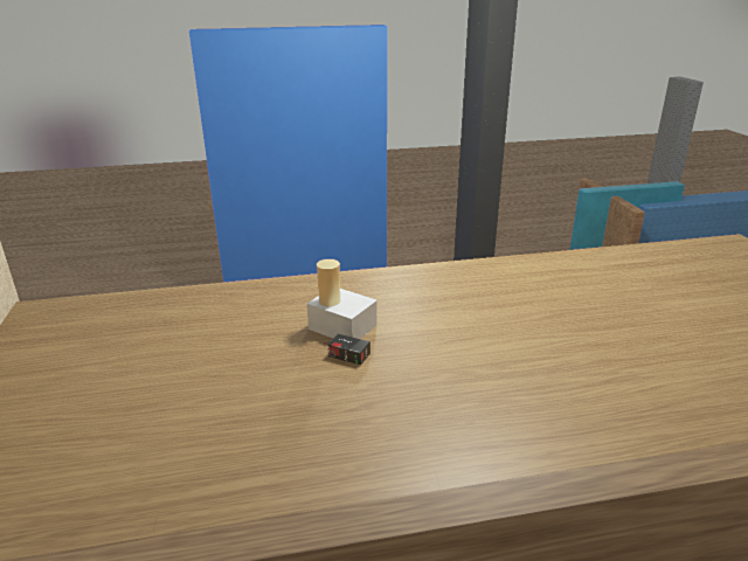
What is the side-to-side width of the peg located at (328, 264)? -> 3.3cm
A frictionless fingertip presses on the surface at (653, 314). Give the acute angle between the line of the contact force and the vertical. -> 0 degrees
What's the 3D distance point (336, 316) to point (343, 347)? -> 5.8cm
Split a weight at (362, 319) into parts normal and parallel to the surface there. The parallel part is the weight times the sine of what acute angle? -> 89 degrees
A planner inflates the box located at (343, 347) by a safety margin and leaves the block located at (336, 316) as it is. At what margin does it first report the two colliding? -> 1.0cm
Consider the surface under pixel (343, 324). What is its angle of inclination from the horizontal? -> 90 degrees
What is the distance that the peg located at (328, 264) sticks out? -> 6.2cm
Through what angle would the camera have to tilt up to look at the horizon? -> 27 degrees
